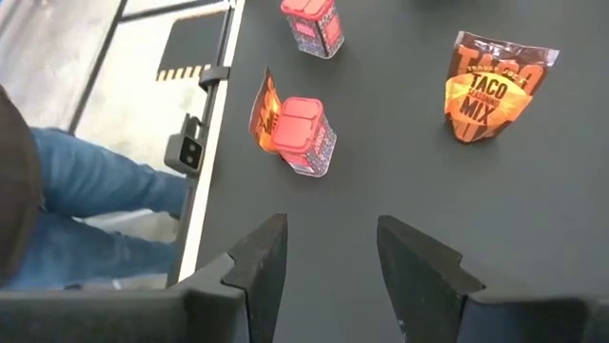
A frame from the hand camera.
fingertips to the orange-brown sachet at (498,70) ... 26.0 cm
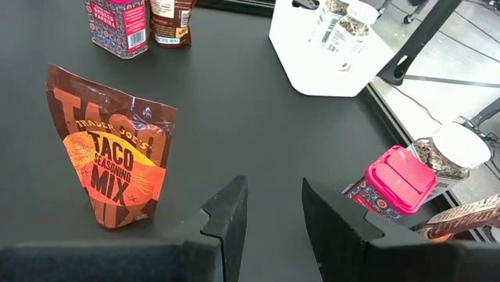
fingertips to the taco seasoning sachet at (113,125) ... 10.7 cm
